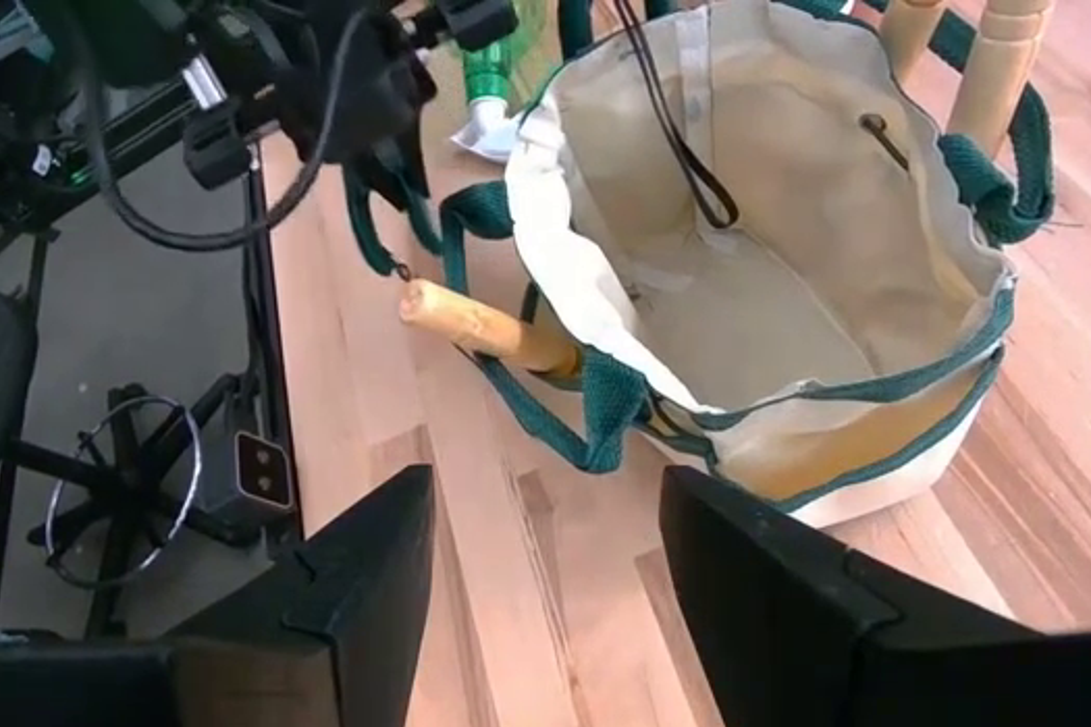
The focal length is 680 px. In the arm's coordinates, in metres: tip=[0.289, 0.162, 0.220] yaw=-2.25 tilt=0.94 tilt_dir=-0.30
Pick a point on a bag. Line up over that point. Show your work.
Bag: pixel (788, 329)
Spot straight below the gripper: (759, 639)
Error right in the image ~ 0.040 m
Error up in the image ~ 0.148 m
Image right, in the arm's axes = (cos(yaw), sin(yaw)) = (cos(-2.25), sin(-2.25)) = (-0.628, -0.778)
Image up, in the arm's axes = (-sin(yaw), cos(yaw)) = (0.778, -0.628)
Move = error right * image right + error up * image up = 0.040 * (-0.628, -0.778) + 0.148 * (0.778, -0.628) = (0.090, -0.124) m
New position = tip + move = (0.289, 0.162) + (0.090, -0.124) = (0.379, 0.038) m
Distance to move = sqrt(0.090**2 + (-0.124)**2) = 0.153 m
Already lined up (within 0.02 m)? 0.153 >= 0.02, so no
